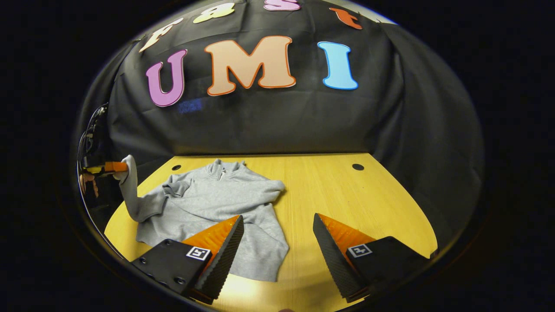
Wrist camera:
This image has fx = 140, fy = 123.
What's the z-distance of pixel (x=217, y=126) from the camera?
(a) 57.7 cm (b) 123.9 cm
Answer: a
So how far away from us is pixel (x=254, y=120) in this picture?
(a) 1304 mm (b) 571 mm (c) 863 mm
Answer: b
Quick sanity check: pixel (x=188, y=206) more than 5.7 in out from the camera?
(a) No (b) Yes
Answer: b
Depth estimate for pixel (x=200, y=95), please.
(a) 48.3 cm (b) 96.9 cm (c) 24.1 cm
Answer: a
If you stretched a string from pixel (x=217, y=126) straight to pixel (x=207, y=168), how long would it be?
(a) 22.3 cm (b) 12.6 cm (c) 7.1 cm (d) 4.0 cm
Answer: a
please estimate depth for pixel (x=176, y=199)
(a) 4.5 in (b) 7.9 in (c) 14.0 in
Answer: c
